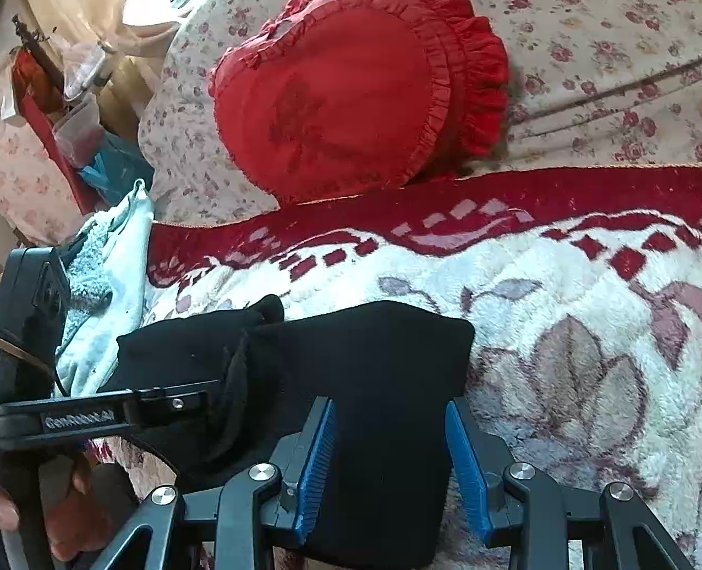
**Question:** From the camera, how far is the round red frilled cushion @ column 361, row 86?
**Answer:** The depth is 323 millimeters.

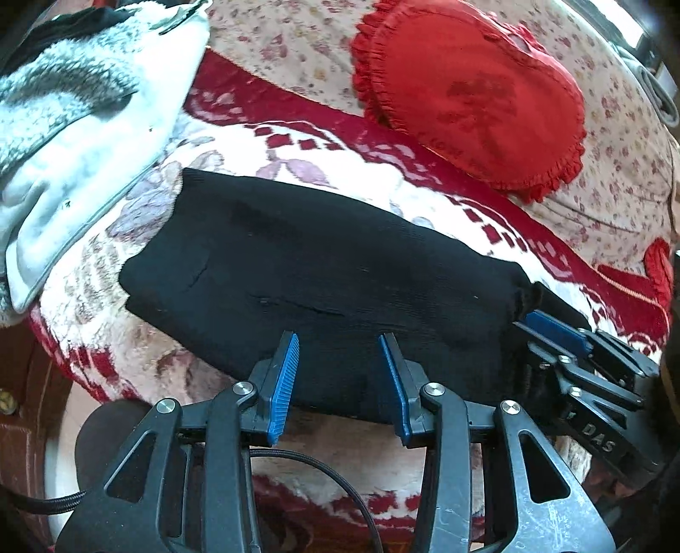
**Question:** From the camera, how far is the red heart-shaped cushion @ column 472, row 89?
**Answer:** The depth is 250 millimeters.

